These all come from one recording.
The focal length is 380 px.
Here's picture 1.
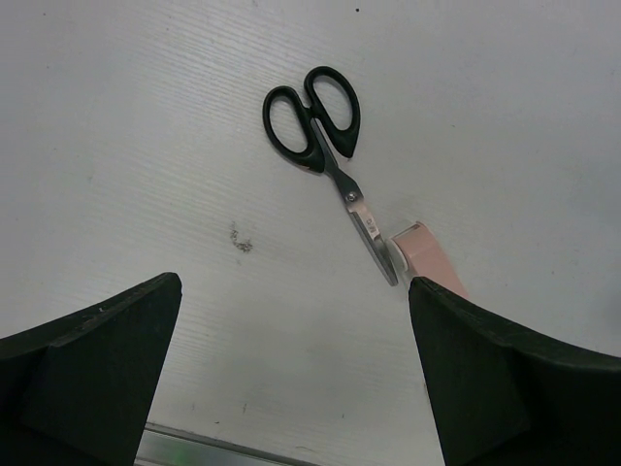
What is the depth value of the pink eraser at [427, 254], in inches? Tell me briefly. About 9.5 inches.
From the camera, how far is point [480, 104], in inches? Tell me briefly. The camera is 10.6 inches from point [480, 104].
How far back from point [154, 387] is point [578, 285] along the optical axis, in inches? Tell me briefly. Depth difference is 6.4 inches.
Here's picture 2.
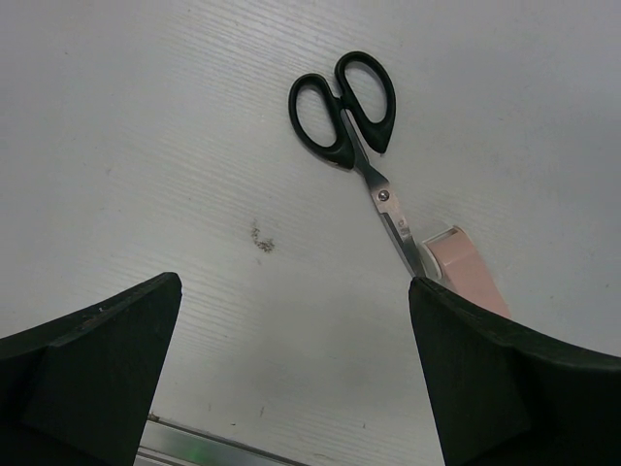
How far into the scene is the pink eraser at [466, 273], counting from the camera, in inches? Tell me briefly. The depth is 8.6 inches.
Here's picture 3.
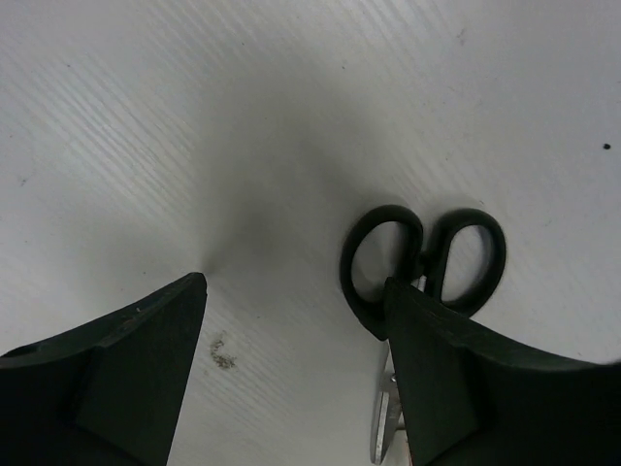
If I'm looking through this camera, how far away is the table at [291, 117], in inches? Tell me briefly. The table at [291, 117] sits about 5.0 inches away.
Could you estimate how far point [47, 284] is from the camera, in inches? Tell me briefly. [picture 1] 9.6 inches from the camera.
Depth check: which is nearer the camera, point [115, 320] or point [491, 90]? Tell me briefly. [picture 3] It looks like point [115, 320] is nearer.
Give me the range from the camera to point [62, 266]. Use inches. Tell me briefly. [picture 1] Point [62, 266] sits about 9.6 inches away.
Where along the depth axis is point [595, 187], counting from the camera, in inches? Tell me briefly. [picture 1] Looks like 11.2 inches.
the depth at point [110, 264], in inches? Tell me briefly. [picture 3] It's roughly 5.9 inches from the lens.
